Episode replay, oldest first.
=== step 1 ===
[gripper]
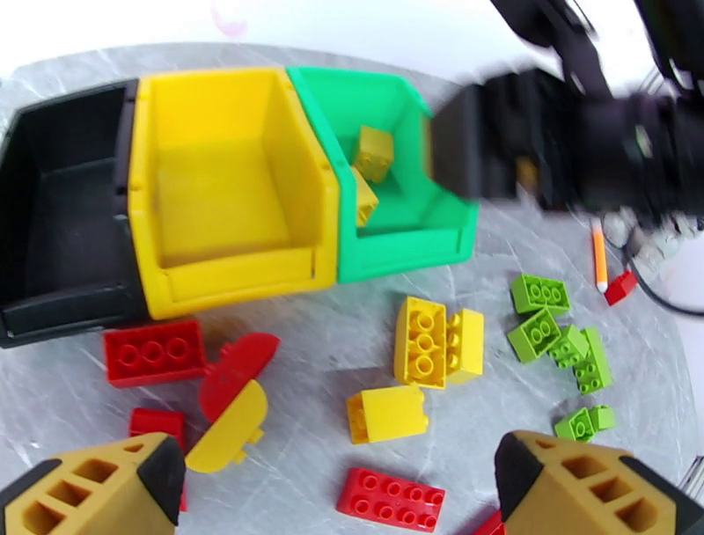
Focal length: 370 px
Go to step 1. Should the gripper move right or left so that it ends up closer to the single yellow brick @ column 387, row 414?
Right.
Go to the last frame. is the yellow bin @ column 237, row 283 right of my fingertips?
No.
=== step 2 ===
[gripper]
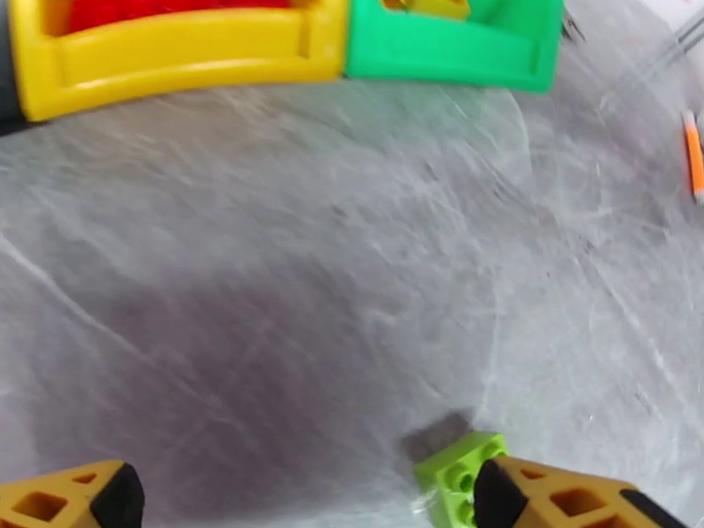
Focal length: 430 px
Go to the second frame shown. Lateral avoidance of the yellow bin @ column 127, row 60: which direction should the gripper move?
Right.
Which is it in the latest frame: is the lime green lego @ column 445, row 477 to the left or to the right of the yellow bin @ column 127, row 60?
Right.
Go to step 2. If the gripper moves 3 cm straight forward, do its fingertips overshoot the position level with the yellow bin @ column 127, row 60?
No.
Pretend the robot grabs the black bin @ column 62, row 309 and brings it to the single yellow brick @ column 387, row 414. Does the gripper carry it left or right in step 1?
Right.
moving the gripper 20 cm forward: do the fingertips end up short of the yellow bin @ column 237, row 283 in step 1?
No.
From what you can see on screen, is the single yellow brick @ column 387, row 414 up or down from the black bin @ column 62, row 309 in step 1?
Down.
